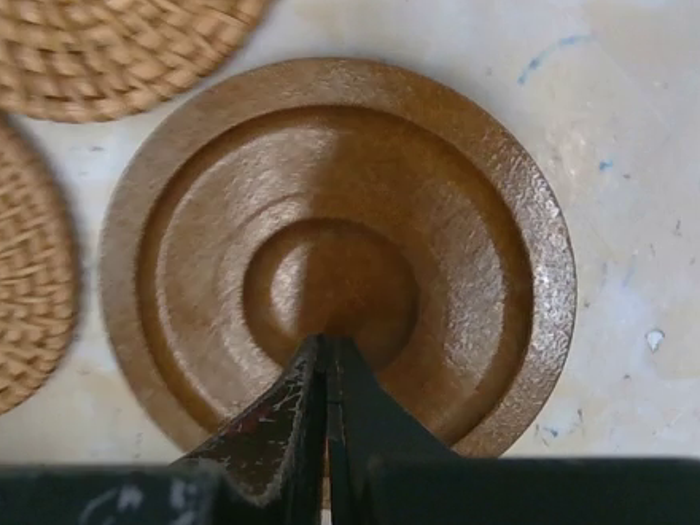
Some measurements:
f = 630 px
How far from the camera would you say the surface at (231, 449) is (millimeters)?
81mm
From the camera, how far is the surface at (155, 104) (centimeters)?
13.9cm
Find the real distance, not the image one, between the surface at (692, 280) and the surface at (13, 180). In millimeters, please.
162mm
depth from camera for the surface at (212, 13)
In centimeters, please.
13.1cm
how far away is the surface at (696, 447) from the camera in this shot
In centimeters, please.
15.9cm
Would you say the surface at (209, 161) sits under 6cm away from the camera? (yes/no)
no
